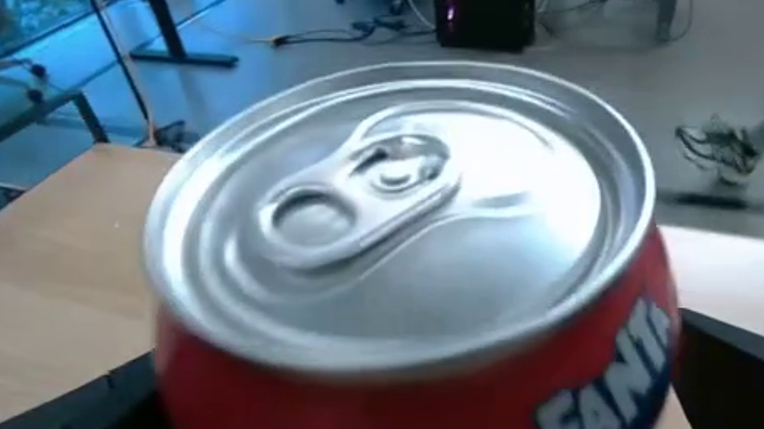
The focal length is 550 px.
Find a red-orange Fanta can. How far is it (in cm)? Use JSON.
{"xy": [414, 318], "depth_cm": 6.5}
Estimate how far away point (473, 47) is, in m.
2.808
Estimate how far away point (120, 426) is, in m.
0.062
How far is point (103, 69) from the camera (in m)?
2.987
